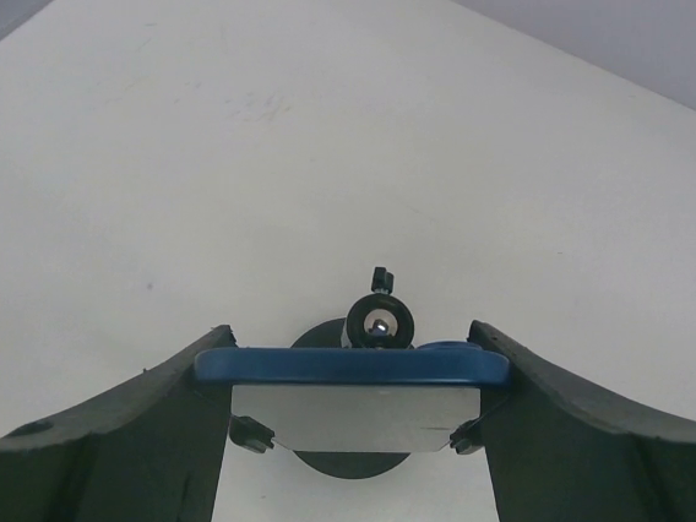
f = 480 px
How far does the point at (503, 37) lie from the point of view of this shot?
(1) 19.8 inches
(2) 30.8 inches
1
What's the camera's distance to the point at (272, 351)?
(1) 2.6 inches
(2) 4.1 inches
2
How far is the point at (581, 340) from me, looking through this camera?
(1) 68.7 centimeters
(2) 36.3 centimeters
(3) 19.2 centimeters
2
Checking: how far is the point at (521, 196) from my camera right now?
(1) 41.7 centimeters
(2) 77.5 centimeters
1
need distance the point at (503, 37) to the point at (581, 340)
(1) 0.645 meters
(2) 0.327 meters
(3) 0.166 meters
2
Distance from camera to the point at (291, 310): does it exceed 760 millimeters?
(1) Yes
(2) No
2
